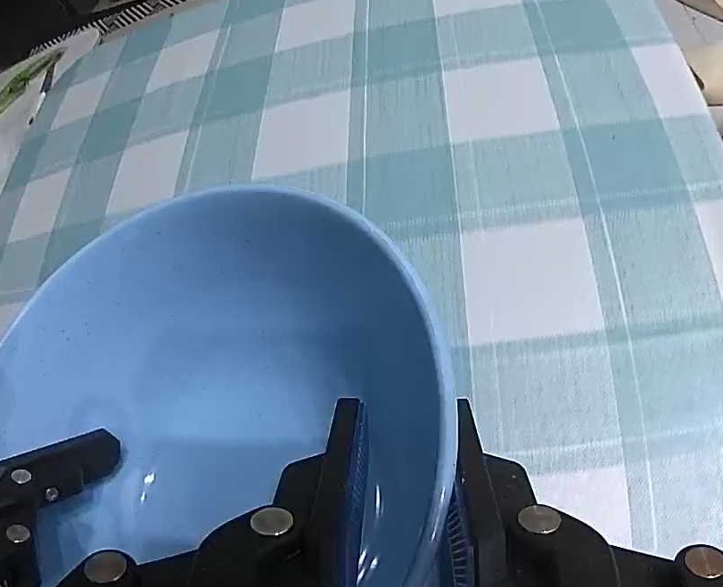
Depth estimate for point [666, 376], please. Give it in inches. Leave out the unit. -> 10.1
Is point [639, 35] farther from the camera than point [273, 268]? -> yes
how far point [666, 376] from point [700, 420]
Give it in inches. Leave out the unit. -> 1.2
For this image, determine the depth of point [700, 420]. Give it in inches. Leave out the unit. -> 9.5
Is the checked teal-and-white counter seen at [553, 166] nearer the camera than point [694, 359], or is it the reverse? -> point [694, 359]
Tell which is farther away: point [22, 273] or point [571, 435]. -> point [22, 273]
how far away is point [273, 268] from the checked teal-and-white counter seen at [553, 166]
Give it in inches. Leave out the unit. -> 8.8
